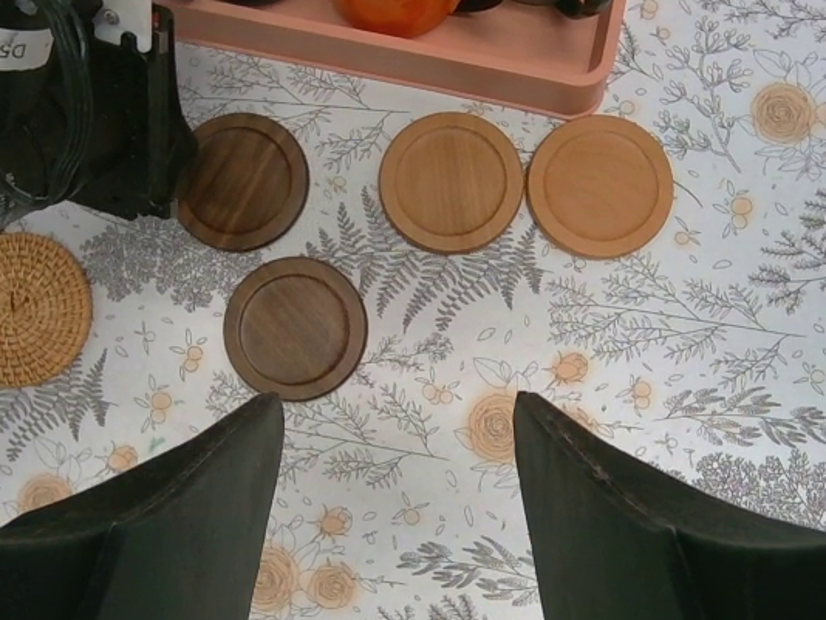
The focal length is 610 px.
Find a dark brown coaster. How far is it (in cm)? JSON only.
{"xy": [297, 320], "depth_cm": 37.6}
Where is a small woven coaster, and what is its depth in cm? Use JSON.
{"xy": [19, 299], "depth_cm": 38.6}
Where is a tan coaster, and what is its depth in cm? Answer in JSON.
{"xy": [452, 167], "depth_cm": 38.0}
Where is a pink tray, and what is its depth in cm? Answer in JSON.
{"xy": [514, 54], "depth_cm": 37.3}
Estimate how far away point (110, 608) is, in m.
0.063
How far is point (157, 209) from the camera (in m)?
0.301
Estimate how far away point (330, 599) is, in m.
0.369
